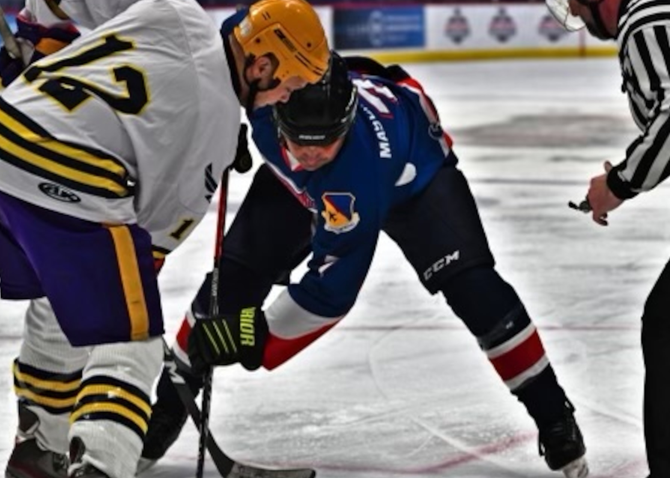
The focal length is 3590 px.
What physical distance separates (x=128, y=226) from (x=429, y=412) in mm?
2667

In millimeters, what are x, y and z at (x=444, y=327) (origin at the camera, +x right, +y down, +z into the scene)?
(314, 252, 10280)

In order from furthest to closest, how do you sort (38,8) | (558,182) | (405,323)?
(558,182)
(405,323)
(38,8)

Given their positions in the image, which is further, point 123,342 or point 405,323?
point 405,323

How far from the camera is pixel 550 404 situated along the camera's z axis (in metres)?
7.24

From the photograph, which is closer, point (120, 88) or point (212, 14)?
point (120, 88)

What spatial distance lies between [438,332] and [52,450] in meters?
3.52

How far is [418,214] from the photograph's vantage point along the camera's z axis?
23.5 feet

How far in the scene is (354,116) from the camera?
6.75 m

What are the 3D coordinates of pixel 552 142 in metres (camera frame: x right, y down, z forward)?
(1.24, -0.55, 20.47)

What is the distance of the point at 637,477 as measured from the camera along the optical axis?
7151 millimetres

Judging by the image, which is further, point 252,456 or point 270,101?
point 252,456

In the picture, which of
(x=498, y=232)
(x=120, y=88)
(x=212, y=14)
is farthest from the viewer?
(x=212, y=14)

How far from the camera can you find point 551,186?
16375 mm

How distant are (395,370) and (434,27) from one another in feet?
97.0

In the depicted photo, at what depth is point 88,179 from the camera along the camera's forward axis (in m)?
5.61

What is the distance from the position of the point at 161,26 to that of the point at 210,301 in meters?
1.46

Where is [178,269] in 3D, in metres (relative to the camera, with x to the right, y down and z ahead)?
(-0.53, 0.10, 12.20)

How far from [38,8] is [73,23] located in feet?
0.48

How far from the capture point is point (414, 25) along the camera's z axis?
38.1 metres

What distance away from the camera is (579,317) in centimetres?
1046

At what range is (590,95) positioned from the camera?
91.4 ft

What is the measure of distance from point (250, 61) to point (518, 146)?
14.2 meters
